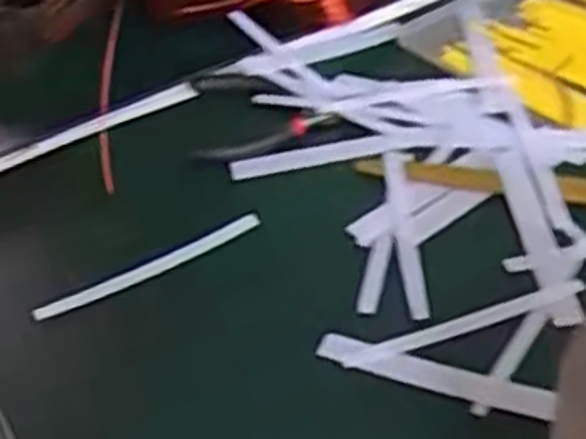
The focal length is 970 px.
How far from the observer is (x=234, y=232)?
1.540 feet

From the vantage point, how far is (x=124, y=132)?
54.5 cm

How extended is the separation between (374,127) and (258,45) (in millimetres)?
101

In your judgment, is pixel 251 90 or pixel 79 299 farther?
pixel 251 90

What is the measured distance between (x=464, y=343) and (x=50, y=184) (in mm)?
246

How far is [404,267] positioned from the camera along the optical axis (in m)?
0.438

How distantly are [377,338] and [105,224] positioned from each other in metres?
0.170

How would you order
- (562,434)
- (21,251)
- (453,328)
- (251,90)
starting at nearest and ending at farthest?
(562,434)
(453,328)
(21,251)
(251,90)

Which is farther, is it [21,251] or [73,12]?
[73,12]

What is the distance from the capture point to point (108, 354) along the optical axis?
54.7 centimetres

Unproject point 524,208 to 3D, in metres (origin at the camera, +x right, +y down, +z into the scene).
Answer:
(0.109, -0.005, 0.454)

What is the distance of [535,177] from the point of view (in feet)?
1.534

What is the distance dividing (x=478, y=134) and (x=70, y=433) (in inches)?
11.52

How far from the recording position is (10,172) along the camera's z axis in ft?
1.731

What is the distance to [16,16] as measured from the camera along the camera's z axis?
575 millimetres

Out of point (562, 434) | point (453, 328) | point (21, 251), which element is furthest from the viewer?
point (21, 251)

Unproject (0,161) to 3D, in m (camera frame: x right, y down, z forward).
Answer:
(-0.154, -0.030, 0.522)

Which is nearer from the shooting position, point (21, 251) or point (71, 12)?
point (21, 251)

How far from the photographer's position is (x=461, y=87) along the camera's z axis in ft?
1.749

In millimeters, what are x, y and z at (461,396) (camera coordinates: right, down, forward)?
(66, 70, 380)

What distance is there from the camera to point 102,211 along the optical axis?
0.509 m

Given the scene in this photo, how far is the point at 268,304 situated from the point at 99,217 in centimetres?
10.7

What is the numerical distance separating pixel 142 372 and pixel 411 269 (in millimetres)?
197
